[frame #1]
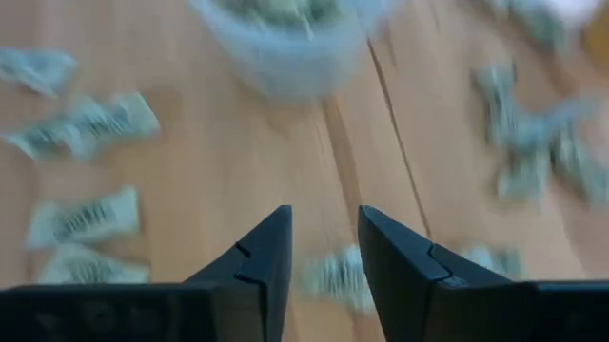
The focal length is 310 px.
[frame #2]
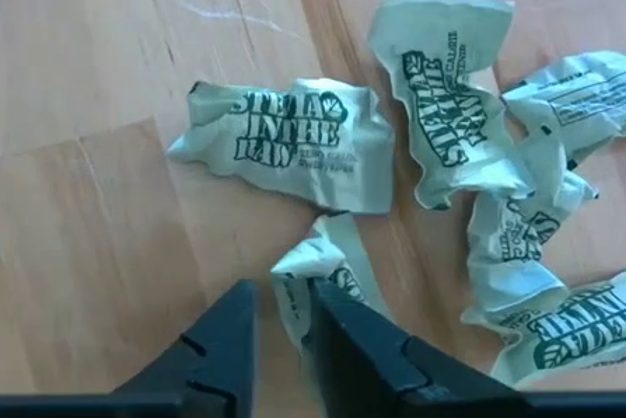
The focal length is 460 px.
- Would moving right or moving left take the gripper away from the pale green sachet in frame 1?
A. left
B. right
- B
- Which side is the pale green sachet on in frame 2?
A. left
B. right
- B
